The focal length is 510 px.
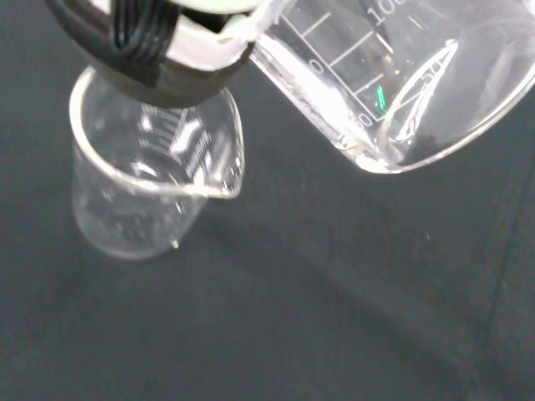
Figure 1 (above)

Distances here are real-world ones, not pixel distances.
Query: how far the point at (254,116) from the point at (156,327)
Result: 15 cm
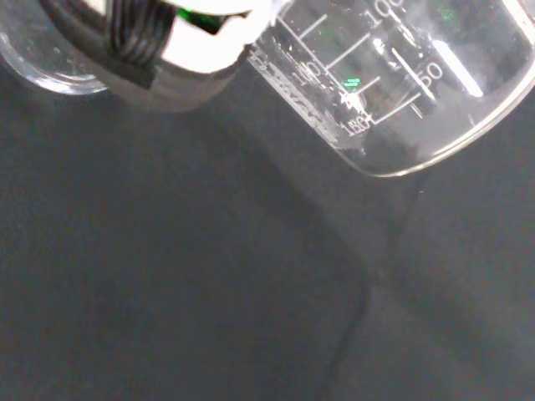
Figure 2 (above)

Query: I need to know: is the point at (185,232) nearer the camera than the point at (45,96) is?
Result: No
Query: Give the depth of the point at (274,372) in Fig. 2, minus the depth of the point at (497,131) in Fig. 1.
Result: -13 cm
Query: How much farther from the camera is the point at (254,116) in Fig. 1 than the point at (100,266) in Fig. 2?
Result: 11 cm
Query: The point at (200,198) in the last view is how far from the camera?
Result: 27 cm
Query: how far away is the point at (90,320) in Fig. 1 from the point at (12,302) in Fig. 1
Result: 4 cm
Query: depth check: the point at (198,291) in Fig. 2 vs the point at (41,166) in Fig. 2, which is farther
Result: The point at (198,291) in Fig. 2
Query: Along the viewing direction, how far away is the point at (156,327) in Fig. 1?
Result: 27 cm
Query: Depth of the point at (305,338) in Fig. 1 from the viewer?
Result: 30 cm
